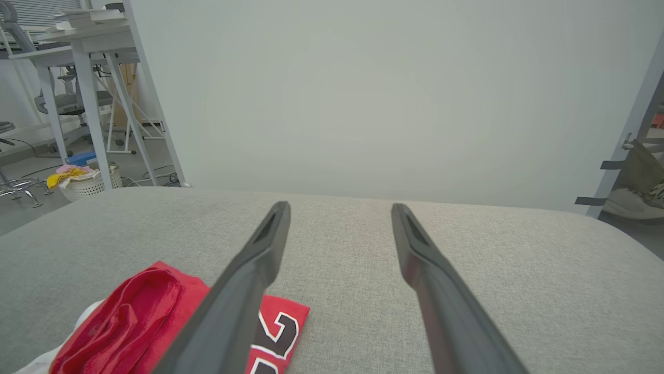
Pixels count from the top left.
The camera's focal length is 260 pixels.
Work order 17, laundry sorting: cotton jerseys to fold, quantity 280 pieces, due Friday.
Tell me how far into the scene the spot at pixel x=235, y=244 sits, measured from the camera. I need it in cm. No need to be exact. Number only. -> 35
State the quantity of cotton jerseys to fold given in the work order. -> 280 pieces
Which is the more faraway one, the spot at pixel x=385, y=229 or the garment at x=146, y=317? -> spot at pixel x=385, y=229
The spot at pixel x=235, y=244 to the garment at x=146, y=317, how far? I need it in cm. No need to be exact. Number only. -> 14
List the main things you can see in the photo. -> A red cloth with a numeral on it, a grey surface, a white panel, a basket holding cloths, a white table and some chairs are in view.
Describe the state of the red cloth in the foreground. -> crumpled and bunched up
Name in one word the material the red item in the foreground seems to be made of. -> fabric
